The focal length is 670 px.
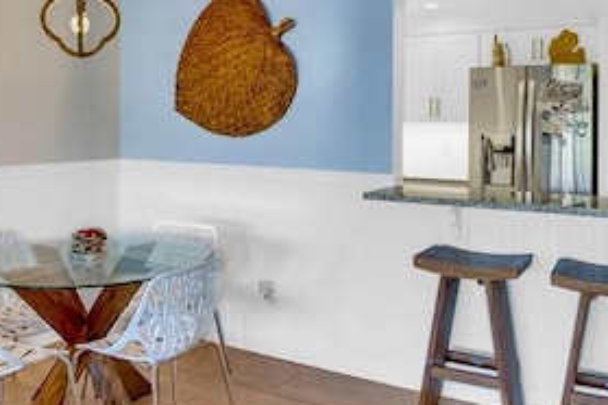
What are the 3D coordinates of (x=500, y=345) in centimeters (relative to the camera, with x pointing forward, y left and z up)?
(291, -84, -59)

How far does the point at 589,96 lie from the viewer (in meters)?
4.87

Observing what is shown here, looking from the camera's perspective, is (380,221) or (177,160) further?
(177,160)

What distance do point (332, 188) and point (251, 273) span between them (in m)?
0.75

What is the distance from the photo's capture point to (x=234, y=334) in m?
4.07

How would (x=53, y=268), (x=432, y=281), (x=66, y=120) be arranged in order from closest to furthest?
(x=53, y=268) → (x=432, y=281) → (x=66, y=120)

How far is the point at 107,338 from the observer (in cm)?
286

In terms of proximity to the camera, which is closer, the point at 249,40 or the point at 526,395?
the point at 526,395

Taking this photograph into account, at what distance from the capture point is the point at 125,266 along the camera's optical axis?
9.24ft

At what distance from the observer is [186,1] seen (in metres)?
3.98

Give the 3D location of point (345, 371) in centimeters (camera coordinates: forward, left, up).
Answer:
(364, -22, -87)

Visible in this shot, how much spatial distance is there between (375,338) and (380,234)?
1.78 ft

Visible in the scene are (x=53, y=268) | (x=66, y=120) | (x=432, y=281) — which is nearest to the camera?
(x=53, y=268)

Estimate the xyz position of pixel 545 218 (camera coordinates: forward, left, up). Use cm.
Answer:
(301, -109, -7)

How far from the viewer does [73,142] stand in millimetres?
4123

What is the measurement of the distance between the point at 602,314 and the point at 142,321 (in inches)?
75.3

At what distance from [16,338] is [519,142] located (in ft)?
12.5

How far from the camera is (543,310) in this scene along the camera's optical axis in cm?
306

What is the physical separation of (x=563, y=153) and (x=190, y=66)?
2.91 m

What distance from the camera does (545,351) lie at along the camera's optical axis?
307 centimetres

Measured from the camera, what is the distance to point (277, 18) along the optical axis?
3635 mm

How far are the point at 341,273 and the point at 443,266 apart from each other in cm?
83

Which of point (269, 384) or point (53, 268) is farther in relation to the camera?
point (269, 384)
